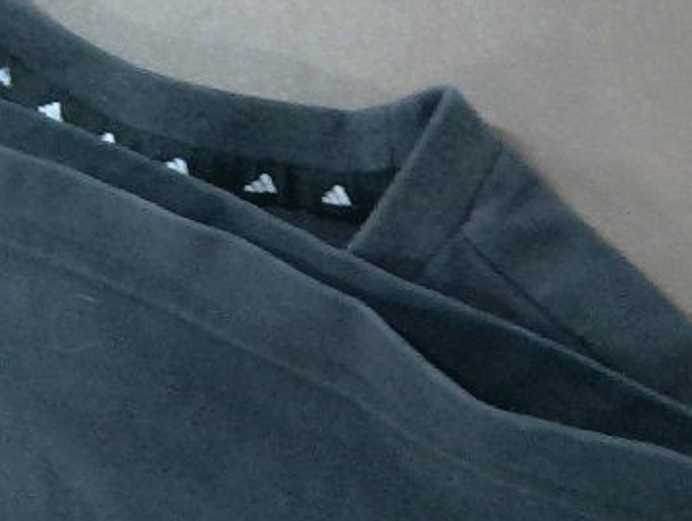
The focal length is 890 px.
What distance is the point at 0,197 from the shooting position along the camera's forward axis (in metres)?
0.20

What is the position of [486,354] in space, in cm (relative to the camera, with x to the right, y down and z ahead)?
(2.8, 1.8, 17.3)

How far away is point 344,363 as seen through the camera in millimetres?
182

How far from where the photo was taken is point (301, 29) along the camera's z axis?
0.660 ft

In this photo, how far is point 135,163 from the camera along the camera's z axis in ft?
0.66

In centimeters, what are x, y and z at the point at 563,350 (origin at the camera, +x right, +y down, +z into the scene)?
(4.2, 1.7, 16.9)

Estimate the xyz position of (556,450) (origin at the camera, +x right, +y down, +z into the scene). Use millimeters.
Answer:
(38, 35, 161)

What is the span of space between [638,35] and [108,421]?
0.452 feet

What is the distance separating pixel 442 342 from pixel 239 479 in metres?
0.05

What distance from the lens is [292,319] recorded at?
0.18m

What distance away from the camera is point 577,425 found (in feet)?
0.55

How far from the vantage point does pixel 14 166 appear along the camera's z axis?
20.4 centimetres

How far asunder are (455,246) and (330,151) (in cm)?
3.6

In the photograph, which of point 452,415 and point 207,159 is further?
point 207,159

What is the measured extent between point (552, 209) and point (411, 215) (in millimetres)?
27

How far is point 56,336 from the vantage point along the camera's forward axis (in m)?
0.20

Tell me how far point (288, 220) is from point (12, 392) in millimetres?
78

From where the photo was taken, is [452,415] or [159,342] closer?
[452,415]

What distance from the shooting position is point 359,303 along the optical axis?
0.592 feet

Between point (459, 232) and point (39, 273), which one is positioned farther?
point (39, 273)

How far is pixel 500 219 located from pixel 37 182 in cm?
10.3
